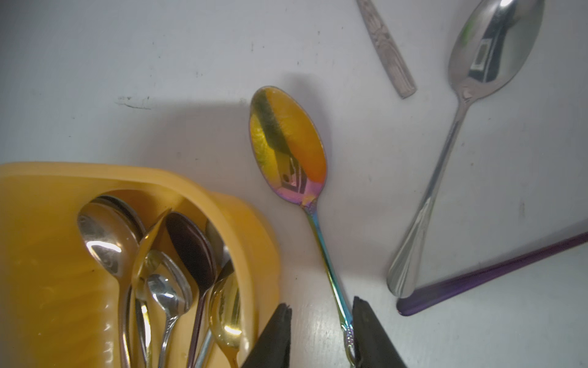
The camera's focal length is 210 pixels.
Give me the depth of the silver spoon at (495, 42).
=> About 11.5 cm
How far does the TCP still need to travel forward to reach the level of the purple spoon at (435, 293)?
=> About 2.6 cm
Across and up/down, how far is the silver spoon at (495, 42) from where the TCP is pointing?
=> 10.1 cm right; 10.6 cm up
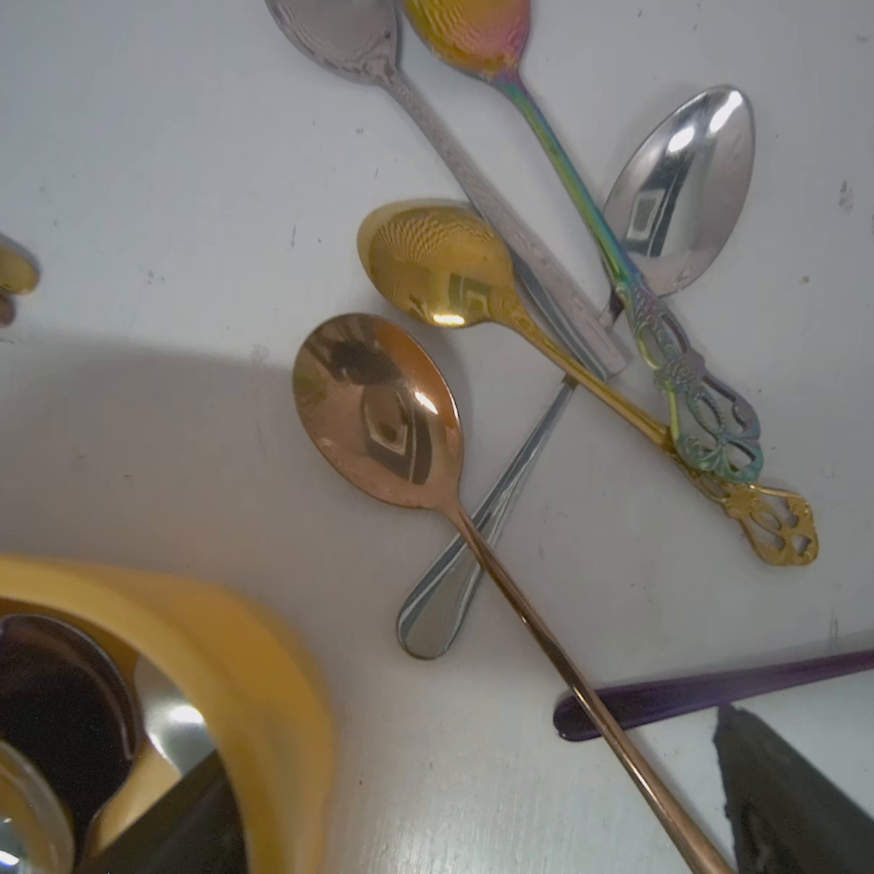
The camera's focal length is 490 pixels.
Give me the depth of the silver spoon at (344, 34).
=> About 16.1 cm
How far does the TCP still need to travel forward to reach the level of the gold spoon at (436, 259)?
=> About 9.3 cm
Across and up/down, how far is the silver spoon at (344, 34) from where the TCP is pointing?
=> 4.2 cm left; 13.1 cm up
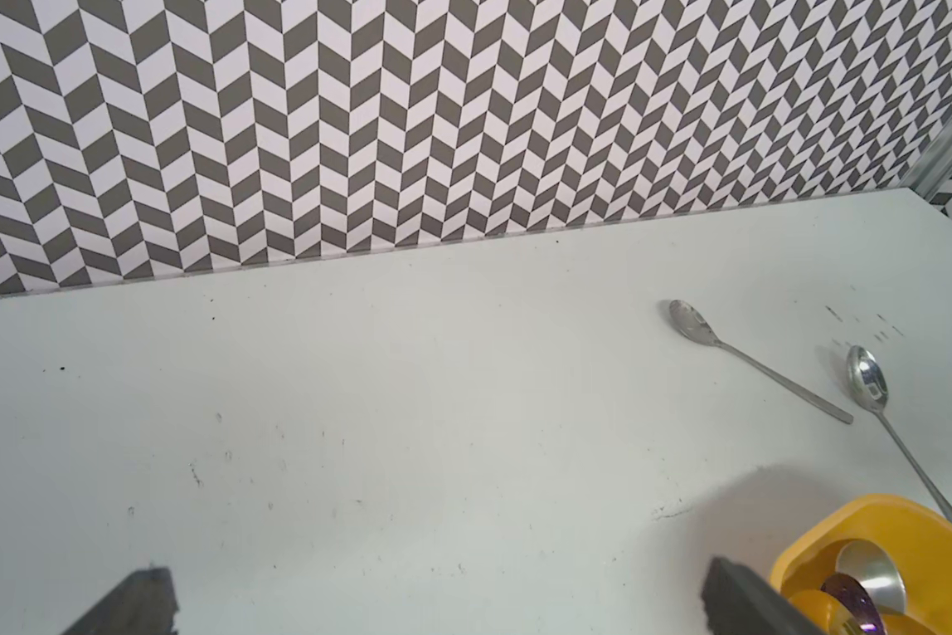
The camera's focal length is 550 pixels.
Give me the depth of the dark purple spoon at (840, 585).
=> About 35.0 cm
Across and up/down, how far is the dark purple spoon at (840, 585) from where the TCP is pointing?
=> 27.8 cm right; 24.4 cm down
